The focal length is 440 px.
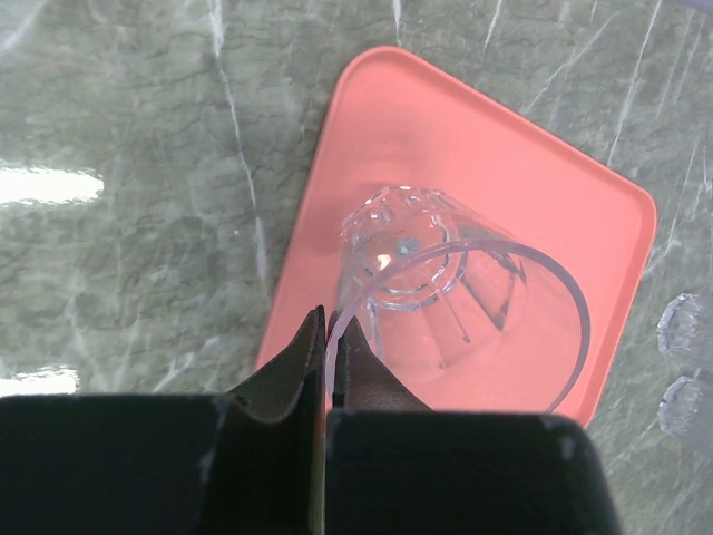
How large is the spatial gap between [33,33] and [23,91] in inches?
0.91

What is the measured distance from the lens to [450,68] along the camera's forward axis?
0.262 meters

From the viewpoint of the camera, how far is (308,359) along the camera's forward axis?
3.93 inches

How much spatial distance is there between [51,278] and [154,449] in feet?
0.659

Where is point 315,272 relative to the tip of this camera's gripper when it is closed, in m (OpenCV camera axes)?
(-0.016, -0.016, 0.096)

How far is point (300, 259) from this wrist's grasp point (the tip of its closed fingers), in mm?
96

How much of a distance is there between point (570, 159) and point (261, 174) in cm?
22.6

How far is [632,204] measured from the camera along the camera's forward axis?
35.7 cm

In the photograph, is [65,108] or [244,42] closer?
[65,108]

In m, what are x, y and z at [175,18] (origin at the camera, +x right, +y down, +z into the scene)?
(-0.080, -0.113, 0.193)

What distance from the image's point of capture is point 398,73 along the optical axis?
24.1 centimetres

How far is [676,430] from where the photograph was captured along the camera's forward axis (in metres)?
0.470

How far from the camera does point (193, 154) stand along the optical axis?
0.681 ft

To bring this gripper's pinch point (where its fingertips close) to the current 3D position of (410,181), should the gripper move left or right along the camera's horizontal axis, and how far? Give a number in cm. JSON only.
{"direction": "right", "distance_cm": 3.9}

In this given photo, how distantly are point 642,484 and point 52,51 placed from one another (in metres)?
0.615

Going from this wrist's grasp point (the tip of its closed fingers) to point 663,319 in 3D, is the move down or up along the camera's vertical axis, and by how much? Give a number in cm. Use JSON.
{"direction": "down", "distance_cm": 3.0}

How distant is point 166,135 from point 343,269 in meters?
0.108

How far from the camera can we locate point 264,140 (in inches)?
8.70

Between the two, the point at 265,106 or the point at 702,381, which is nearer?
the point at 265,106

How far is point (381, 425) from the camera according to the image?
0.032 m

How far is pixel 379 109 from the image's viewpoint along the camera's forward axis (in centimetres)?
24.2

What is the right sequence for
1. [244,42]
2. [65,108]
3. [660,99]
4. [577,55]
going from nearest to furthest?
1. [65,108]
2. [244,42]
3. [577,55]
4. [660,99]

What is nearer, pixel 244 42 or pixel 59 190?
pixel 59 190

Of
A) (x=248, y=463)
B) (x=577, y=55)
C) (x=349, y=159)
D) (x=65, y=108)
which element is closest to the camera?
(x=248, y=463)

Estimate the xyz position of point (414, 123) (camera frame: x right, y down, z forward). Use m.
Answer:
(0.035, -0.086, 0.253)

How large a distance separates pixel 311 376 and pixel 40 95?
6.92 inches

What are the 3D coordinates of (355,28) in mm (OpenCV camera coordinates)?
(1, -129, 230)
